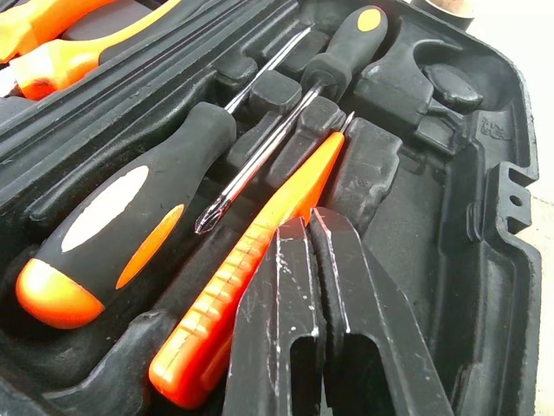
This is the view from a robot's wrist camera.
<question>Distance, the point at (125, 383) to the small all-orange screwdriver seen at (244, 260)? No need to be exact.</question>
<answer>My estimate is 4 centimeters.</answer>
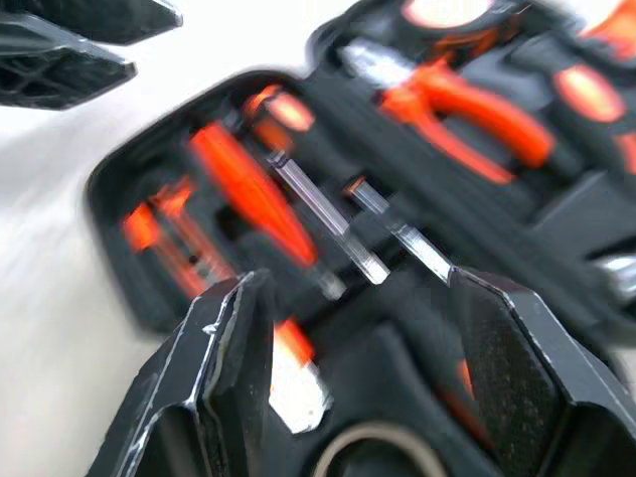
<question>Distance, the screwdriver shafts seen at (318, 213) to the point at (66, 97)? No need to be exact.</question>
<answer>My estimate is 12 centimeters.</answer>
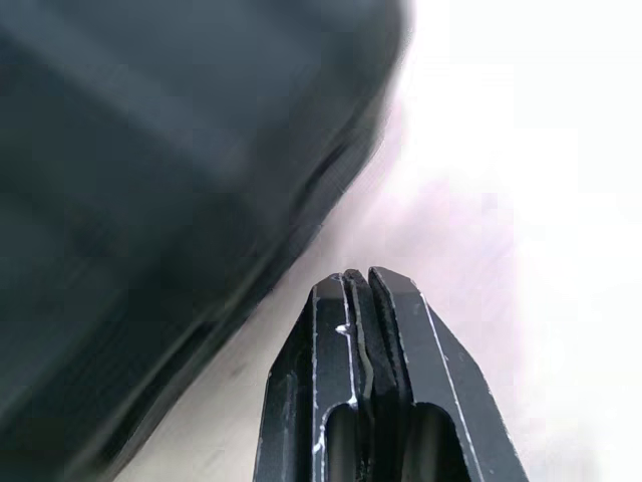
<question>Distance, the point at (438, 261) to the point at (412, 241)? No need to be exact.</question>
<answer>My estimate is 1 centimeter.</answer>
